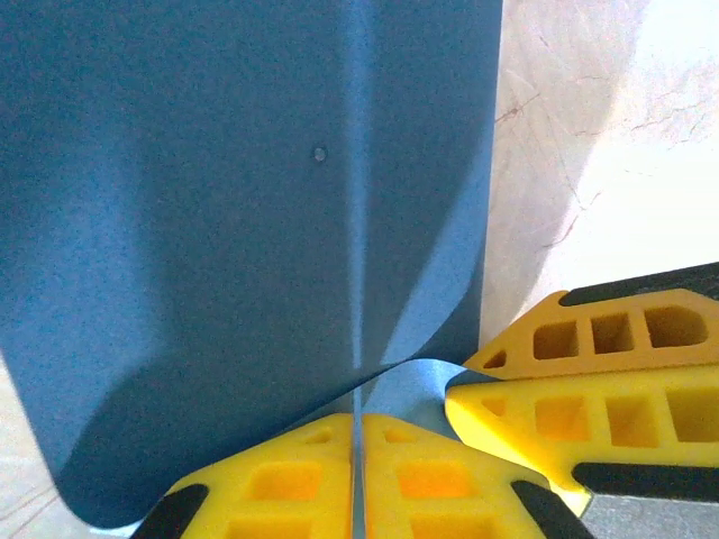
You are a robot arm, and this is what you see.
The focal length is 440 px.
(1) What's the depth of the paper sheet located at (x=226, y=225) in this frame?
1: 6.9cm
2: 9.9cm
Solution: 1
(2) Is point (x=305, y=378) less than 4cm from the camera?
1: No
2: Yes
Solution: 1
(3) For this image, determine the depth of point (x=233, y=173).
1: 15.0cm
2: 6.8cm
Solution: 2
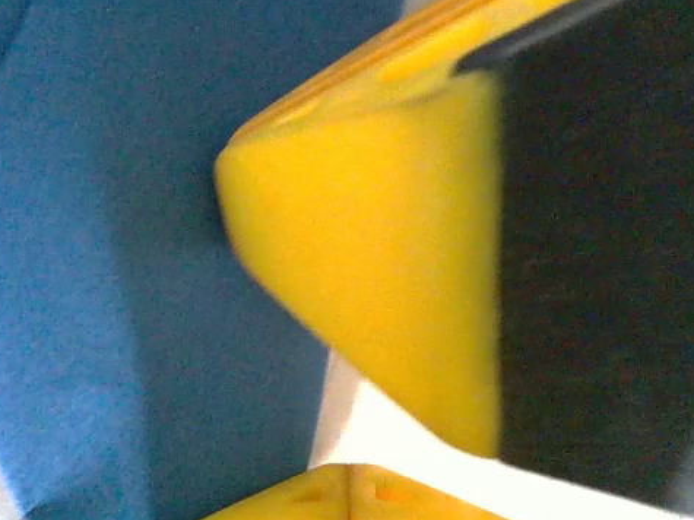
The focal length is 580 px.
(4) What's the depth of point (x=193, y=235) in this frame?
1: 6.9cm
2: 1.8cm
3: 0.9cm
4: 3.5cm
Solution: 1
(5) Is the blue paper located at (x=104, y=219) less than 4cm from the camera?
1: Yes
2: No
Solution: 2
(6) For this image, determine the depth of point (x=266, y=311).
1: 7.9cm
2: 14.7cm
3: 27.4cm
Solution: 1
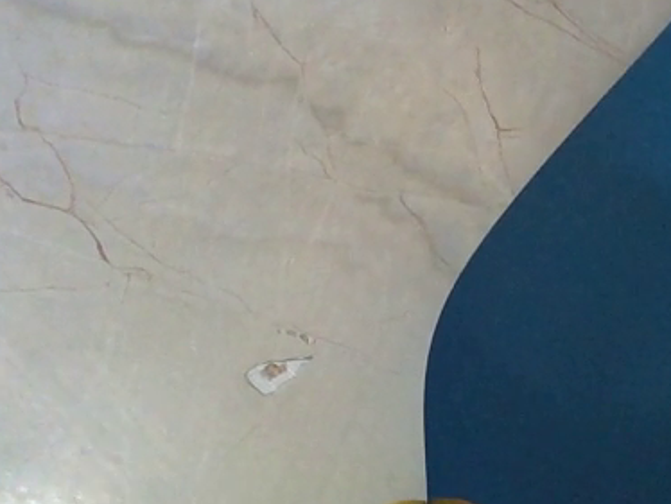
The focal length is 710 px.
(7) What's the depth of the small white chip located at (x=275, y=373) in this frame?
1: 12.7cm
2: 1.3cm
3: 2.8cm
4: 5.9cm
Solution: 1
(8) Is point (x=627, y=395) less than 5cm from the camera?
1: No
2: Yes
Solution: 1
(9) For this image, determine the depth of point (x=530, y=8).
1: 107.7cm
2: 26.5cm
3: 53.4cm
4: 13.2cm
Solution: 4
